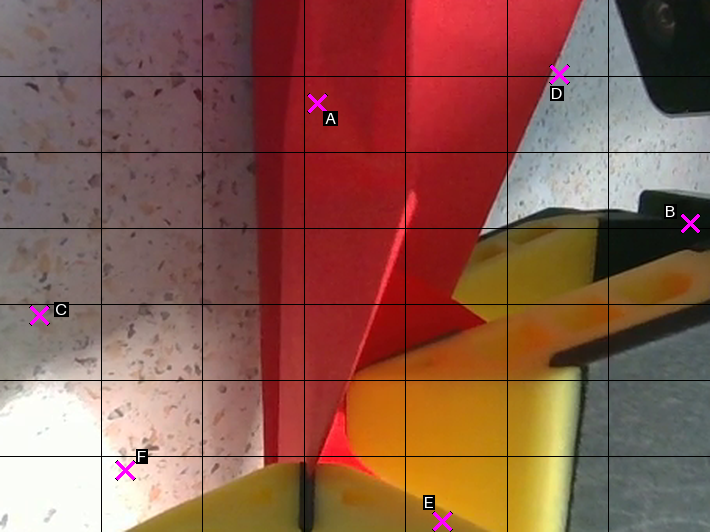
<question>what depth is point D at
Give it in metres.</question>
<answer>0.244</answer>
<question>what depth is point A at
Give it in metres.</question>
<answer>0.114</answer>
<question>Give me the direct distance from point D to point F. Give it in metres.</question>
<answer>0.211</answer>
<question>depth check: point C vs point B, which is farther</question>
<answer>point B</answer>
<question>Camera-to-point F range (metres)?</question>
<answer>0.121</answer>
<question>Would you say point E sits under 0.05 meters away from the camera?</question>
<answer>No.</answer>
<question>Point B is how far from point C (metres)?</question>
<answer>0.134</answer>
